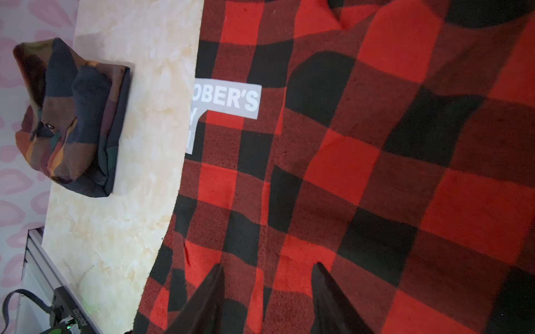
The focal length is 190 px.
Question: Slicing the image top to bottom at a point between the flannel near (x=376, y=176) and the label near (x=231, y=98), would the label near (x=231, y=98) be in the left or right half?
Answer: left

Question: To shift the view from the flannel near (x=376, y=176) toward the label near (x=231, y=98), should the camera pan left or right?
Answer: left

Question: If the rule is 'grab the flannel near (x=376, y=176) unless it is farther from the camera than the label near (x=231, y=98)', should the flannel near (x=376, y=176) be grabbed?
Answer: yes

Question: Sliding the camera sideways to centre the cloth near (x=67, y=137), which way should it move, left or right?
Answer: left

